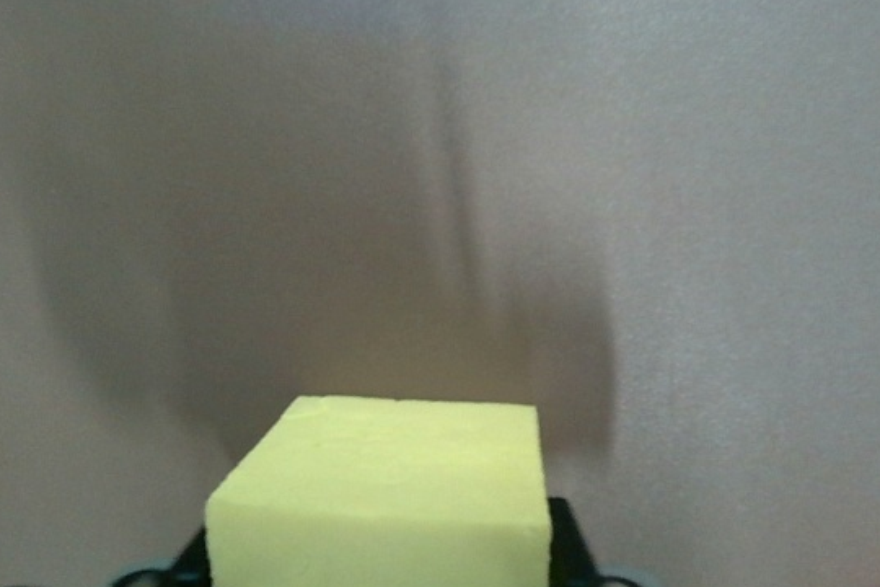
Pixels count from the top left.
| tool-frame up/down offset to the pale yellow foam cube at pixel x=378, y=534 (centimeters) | 2.6 up |
